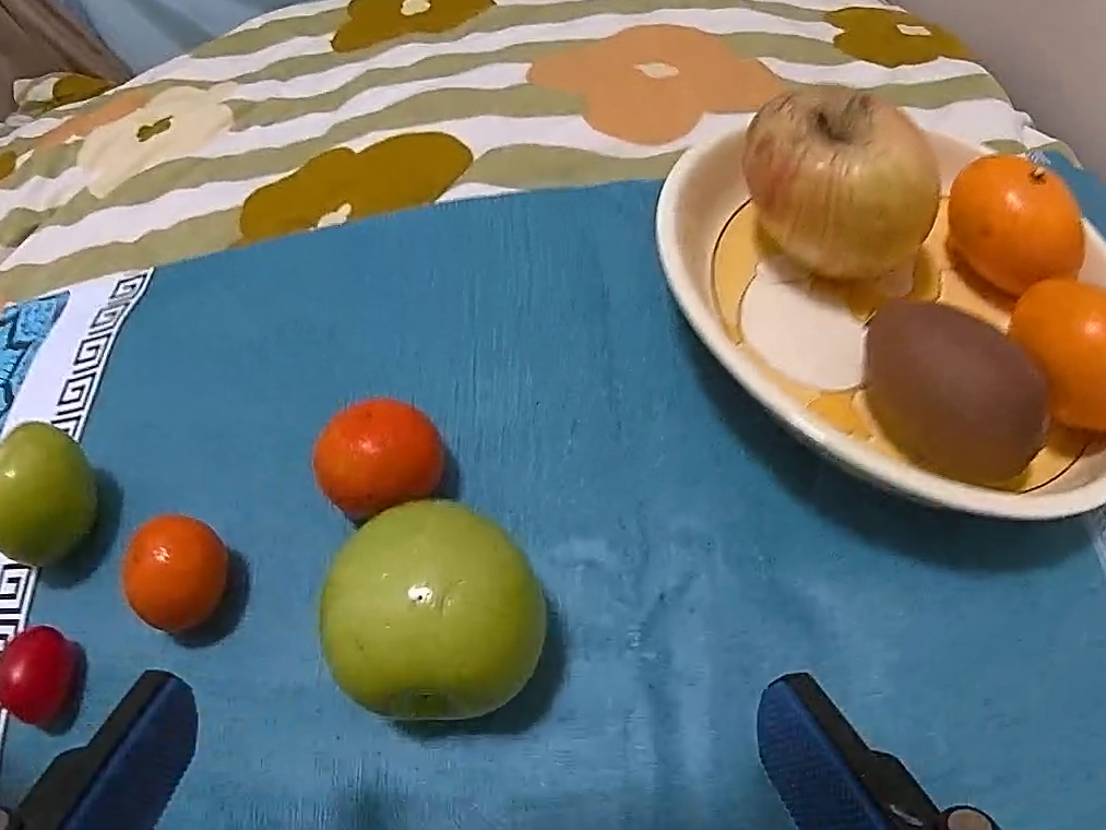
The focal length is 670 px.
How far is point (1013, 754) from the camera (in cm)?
12.9
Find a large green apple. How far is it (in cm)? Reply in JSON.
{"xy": [430, 605], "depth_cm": 14.1}
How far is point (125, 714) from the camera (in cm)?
8.8
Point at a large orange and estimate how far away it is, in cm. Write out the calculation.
Position in the image: (376, 452)
Edges: (316, 476), (438, 434)
Apparent size = √((438 − 316)² + (476 − 434)²) = 129 px
Real size ≈ 3.7 cm
Distance = focal length × real size ÷ apparent size = 670 × 3.7 ÷ 129 = 19.2 cm
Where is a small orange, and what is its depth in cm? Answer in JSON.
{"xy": [1013, 211], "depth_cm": 16.3}
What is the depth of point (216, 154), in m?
0.746
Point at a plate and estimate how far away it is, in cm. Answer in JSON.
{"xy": [783, 329], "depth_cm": 20.6}
